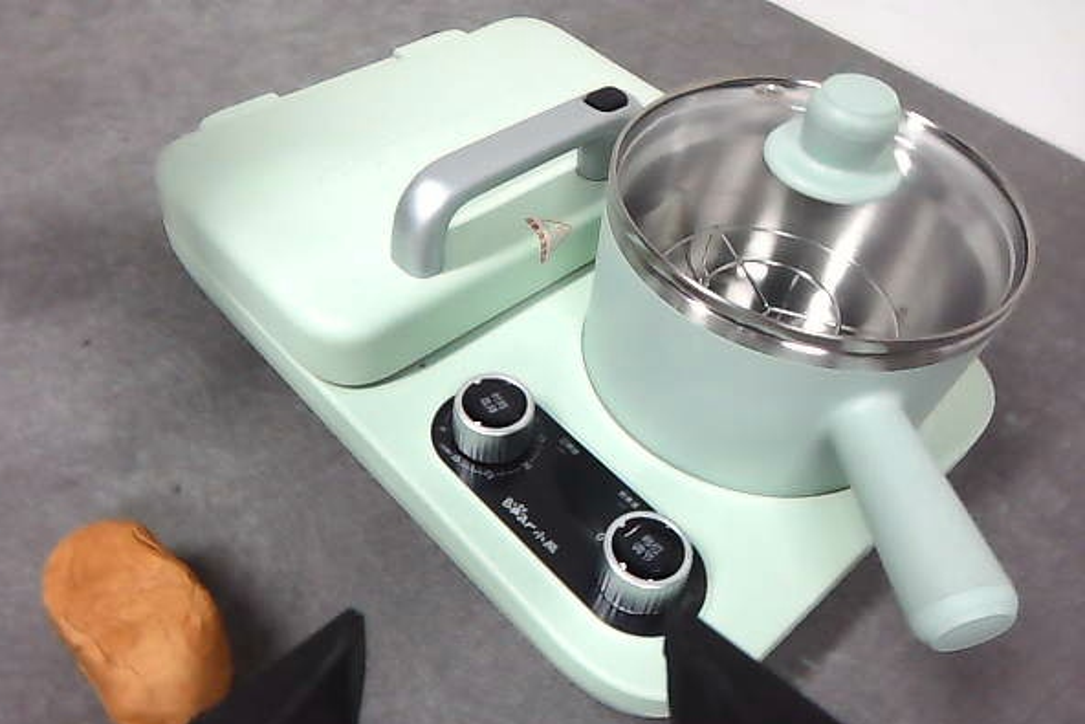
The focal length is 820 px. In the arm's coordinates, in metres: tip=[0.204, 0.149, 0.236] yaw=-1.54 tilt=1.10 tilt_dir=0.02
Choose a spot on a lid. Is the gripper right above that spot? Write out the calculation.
Lid: pixel (821, 178)
Spot straight below the gripper: below the image
Error right in the image ≈ 0.106 m
Error up in the image ≈ 0.199 m
Image right, in the arm's axes = (cos(yaw), sin(yaw)) = (cos(-1.54), sin(-1.54)) = (0.031, -1.000)
Image up, in the arm's axes = (-sin(yaw), cos(yaw)) = (1.000, 0.031)
Move = error right × image right + error up × image up = 0.106 × (0.031, -1.000) + 0.199 × (1.000, 0.031) = (0.202, -0.100) m
Goal = tip + move = (0.204, 0.149) + (0.202, -0.100) = (0.406, 0.049) m
Length of the move = √(0.202² + (-0.100)²) = 0.225 m
Lined up (within 0.02 m)? 0.225 ≥ 0.02, so no
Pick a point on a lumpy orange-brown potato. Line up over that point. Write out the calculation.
Lumpy orange-brown potato: pixel (138, 622)
Spot straight below the gripper: below the image
Error right in the image ≈ -0.128 m
Error up in the image ≈ 0.088 m
Image right, in the arm's axes = (cos(yaw), sin(yaw)) = (cos(-1.54), sin(-1.54)) = (0.031, -1.000)
Image up, in the arm's axes = (-sin(yaw), cos(yaw)) = (1.000, 0.031)
Move = error right × image right + error up × image up = -0.128 × (0.031, -1.000) + 0.088 × (1.000, 0.031) = (0.084, 0.131) m
Goal = tip + move = (0.204, 0.149) + (0.084, 0.131) = (0.288, 0.280) m
Length of the move = √(0.084² + 0.131²) = 0.156 m
Already lined up (within 0.02 m)? 0.156 ≥ 0.02, so no
